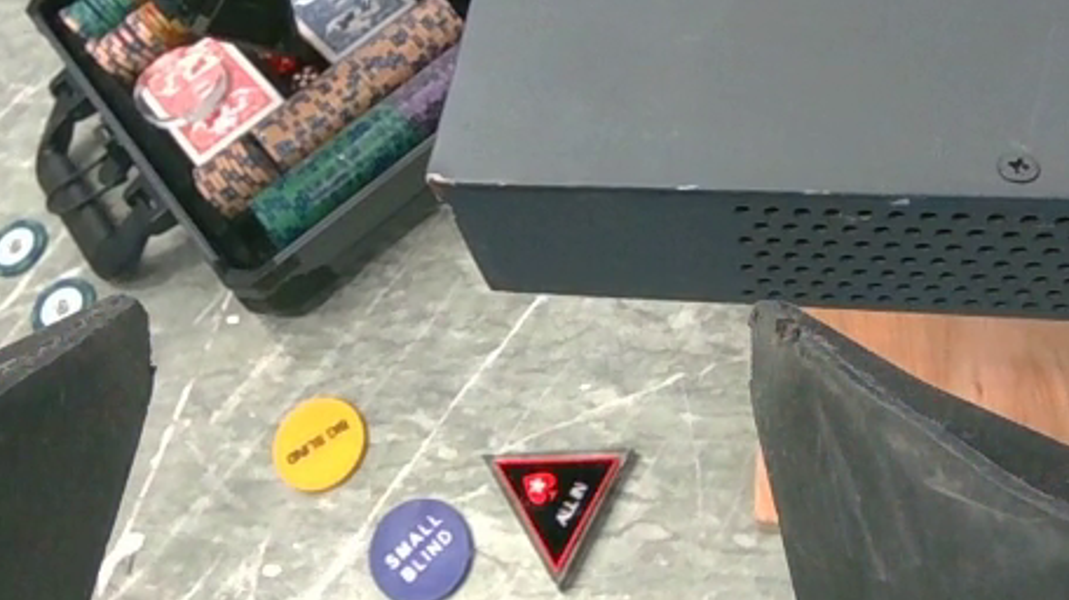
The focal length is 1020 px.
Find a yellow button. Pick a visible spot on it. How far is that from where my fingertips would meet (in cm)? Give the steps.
Where the fingertips would meet: pixel (443, 320), depth ≈ 14.9 cm
Yellow button: pixel (322, 432), depth ≈ 50.8 cm
Forward = object depth − fingertip depth = 50.8 − 14.9 = 35.9 cm
Right of the fingertips ≈ -7.4 cm
Down from the fingertips ≈ 10.1 cm
Total distance = √(forward² + right² + down²) = √(35.9² + (-7.4)² + 10.1²) = 38.0 cm
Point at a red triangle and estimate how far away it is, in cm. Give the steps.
Position in the image: (556, 488)
Opposite edges: (560, 452), (566, 586)
Size in pixels = √((566 − 560)² + (586 − 452)²) = 134 px
Actual size ≈ 5.8 cm
Depth = focal length × actual size / size in pixels = 1020 × 5.8 / 134 = 44.1 cm
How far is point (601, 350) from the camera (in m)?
0.500
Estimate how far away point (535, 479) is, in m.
0.467
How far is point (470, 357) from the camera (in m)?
0.515
